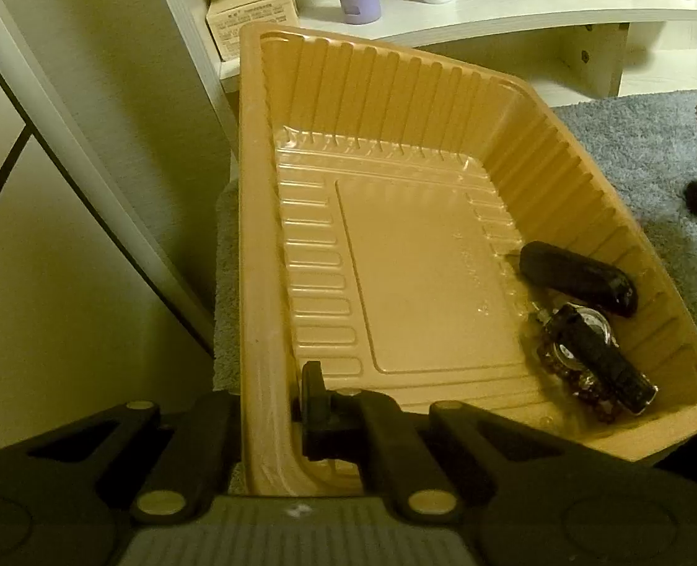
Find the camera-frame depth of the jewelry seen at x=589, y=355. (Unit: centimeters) approx. 19.8 cm
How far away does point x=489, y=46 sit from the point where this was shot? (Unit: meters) approx. 0.380 m
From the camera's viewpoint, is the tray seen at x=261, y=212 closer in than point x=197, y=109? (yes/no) yes
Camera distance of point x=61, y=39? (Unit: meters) approx. 0.295 m
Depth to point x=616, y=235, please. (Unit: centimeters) approx. 22.2 cm
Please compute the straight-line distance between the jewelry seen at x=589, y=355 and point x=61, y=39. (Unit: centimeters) approx. 43.5 cm
